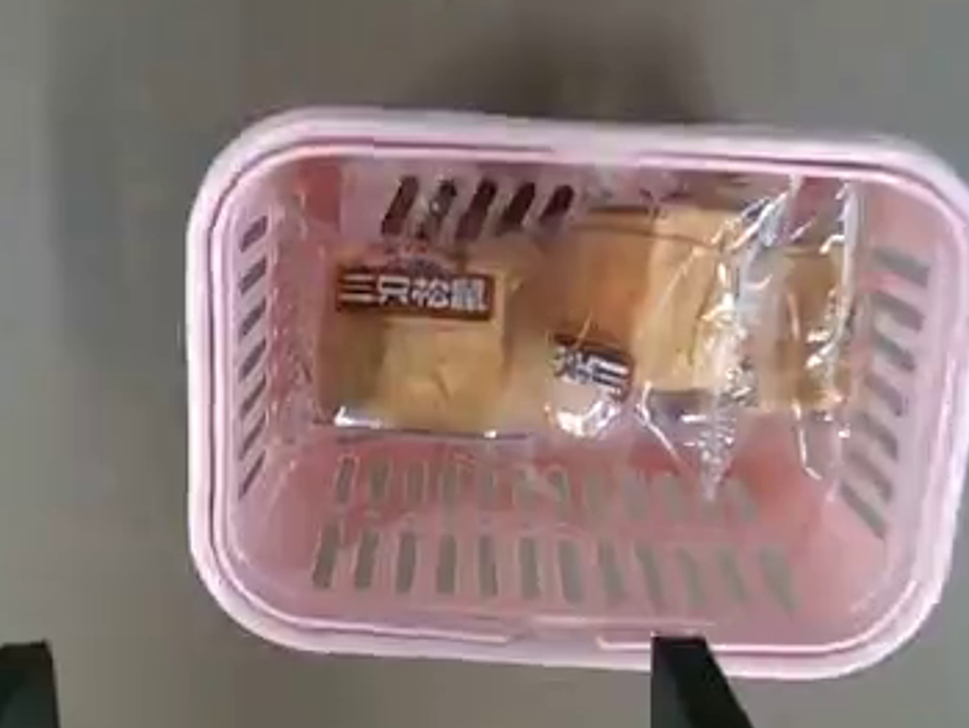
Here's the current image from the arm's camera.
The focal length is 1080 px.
The pink basket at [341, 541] left of the gripper?
Answer: Yes
